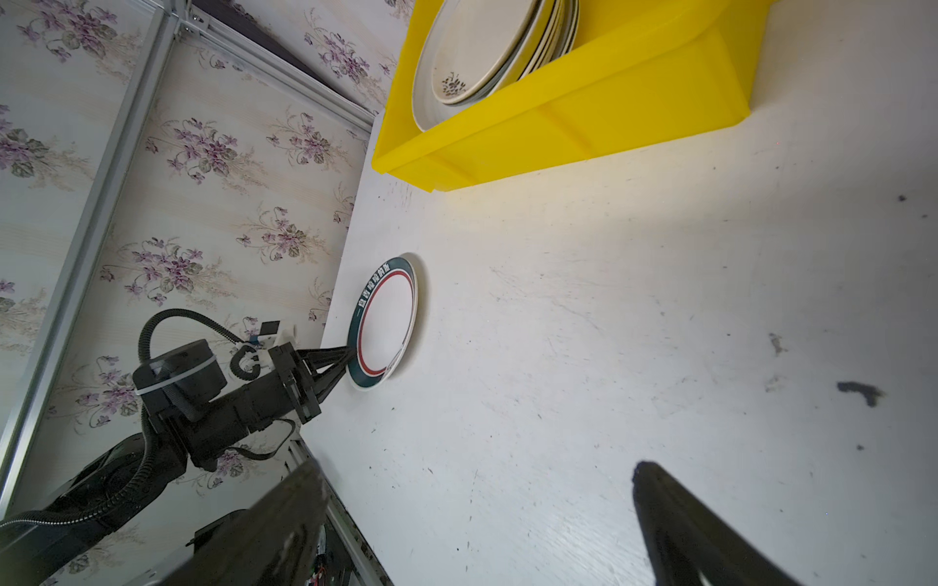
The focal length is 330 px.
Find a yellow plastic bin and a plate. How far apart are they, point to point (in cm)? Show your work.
Yellow plastic bin: pixel (652, 78), depth ~ 16.4 cm
Plate: pixel (386, 308), depth ~ 49.8 cm
Offset in the image plane ~ 25.5 cm
Depth offset = 49.8 - 16.4 = 33.4 cm
Straight-line distance = sqrt(offset in the image plane**2 + depth offset**2) = sqrt(25.5**2 + 33.4**2) = 42.0 cm
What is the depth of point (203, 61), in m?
0.65
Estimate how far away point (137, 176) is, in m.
0.59
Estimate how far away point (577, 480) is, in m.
0.22
